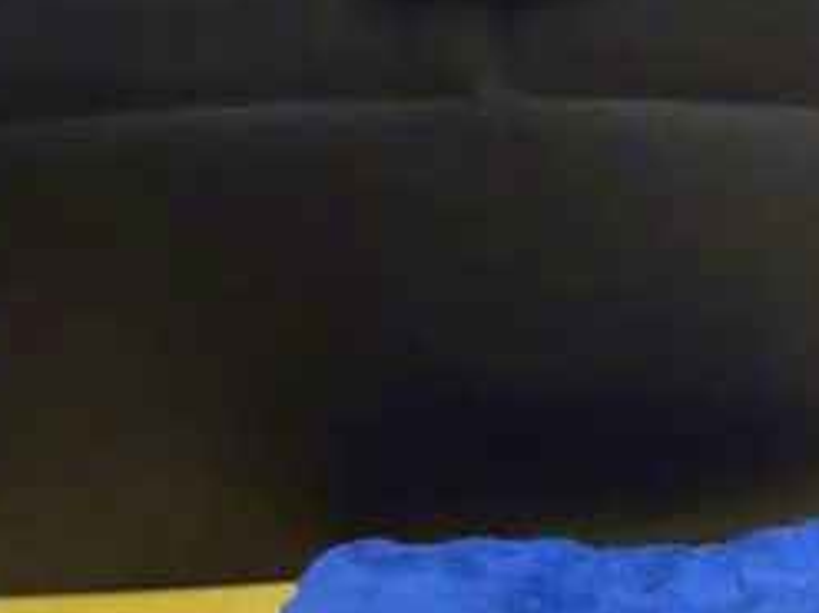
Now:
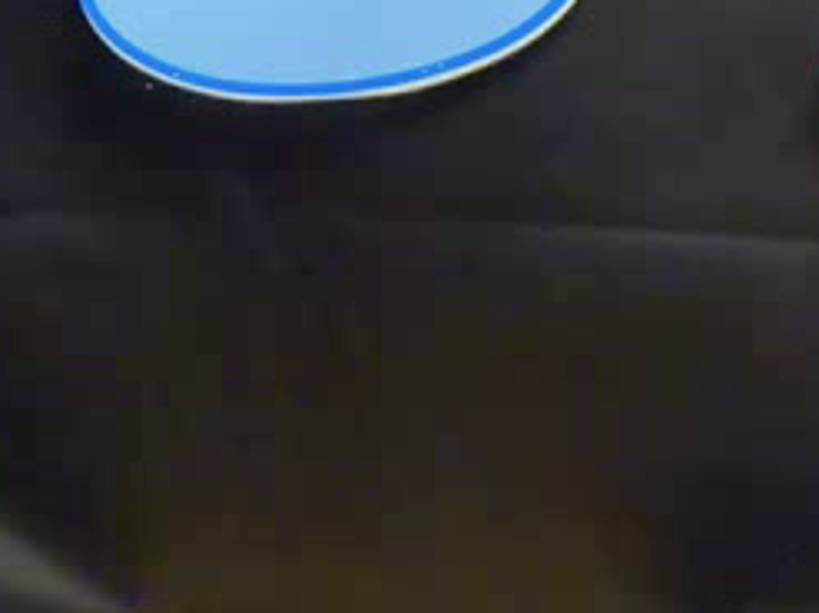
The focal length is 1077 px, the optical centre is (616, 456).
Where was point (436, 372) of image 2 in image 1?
[3, 298]
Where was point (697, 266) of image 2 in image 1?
[259, 146]
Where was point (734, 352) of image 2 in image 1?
[312, 239]
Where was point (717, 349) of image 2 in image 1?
[293, 237]
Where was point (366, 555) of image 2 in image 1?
out of view
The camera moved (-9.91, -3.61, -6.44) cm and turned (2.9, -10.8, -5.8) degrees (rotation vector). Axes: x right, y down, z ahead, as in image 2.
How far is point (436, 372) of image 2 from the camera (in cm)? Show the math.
Same point in image 1: (3, 298)
Lens distortion: too large to triangulate
Estimated depth ≈ 56.9 cm
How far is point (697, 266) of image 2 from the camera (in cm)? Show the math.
Same point in image 1: (259, 146)
Lens distortion: too large to triangulate
Estimated depth ≈ 54.0 cm
